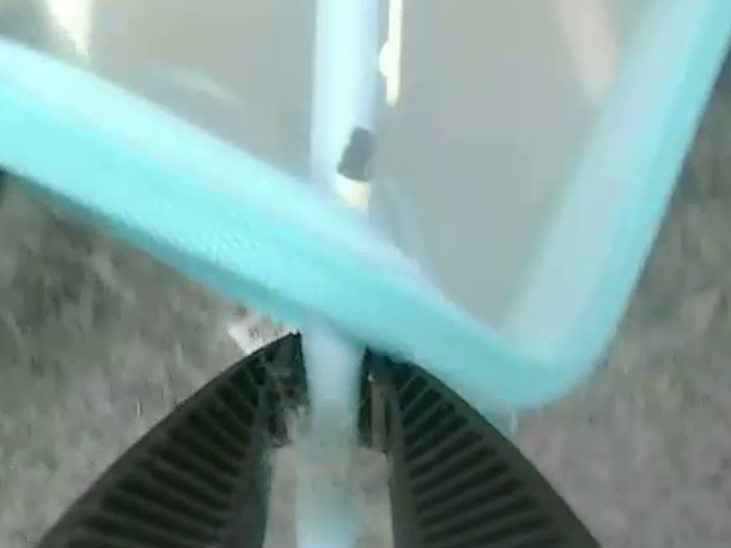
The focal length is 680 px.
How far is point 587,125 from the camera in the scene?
0.630ft

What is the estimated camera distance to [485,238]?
0.21m

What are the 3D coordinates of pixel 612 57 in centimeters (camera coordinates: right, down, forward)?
(6.6, -5.8, 18.0)

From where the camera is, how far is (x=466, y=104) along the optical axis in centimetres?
19.9

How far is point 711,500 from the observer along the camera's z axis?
249 millimetres

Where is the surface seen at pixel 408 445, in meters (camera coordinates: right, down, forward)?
(0.007, 0.026, 0.105)

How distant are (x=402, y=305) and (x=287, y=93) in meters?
0.10

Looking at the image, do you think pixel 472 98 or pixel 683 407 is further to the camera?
pixel 683 407

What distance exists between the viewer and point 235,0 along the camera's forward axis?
0.19 meters

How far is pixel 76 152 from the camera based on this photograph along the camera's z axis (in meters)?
0.11

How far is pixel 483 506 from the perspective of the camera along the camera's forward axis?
9.2 cm

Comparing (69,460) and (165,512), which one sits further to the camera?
(69,460)

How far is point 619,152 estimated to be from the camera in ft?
0.63

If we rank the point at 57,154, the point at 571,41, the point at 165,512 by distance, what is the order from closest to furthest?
1. the point at 165,512
2. the point at 57,154
3. the point at 571,41

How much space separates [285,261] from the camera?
12.0cm

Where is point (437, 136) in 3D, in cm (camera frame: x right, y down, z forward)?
(2.2, -4.2, 20.7)

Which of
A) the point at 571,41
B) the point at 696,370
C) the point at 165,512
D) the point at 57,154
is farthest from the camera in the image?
the point at 696,370

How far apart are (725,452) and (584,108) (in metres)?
0.14

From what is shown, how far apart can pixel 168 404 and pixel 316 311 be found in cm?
13.8

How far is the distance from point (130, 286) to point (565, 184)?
0.14m

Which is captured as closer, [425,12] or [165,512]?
[165,512]

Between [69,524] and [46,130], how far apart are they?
0.06 m

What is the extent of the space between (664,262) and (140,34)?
0.17 meters
